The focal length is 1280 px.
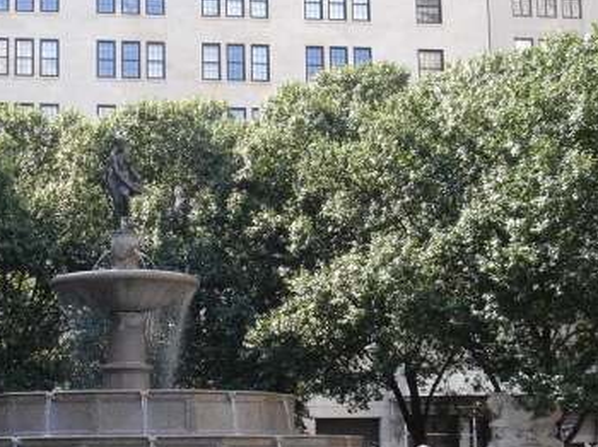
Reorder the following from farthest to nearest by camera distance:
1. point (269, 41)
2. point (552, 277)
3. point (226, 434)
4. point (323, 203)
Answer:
point (269, 41)
point (323, 203)
point (552, 277)
point (226, 434)

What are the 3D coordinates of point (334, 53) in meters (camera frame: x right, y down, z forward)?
(1.75, -8.65, 65.90)

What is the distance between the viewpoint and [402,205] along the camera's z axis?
130ft

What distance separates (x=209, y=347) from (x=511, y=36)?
105 ft

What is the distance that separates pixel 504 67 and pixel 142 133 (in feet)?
42.4

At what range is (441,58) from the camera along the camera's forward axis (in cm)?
6720

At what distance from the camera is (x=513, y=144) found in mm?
36523

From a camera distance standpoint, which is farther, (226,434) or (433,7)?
(433,7)

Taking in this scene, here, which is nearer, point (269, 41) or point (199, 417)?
point (199, 417)

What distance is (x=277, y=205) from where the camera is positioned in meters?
45.0

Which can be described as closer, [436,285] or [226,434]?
[226,434]

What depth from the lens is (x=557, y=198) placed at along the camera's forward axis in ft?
112

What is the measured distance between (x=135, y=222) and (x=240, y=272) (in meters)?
4.01

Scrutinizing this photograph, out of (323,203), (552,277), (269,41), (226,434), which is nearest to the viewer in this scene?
(226,434)

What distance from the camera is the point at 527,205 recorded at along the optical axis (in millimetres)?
34638

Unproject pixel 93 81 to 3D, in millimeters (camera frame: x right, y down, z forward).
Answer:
(-10104, -7030, 62368)

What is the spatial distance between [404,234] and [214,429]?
639 inches

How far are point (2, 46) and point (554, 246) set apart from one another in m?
36.3

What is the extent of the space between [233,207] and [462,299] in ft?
34.7

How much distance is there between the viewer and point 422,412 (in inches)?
1906

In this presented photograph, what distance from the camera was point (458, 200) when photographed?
38.6 metres

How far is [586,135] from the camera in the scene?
36.5 metres

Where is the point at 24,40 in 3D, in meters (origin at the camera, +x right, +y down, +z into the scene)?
(-13.49, -9.08, 62.26)
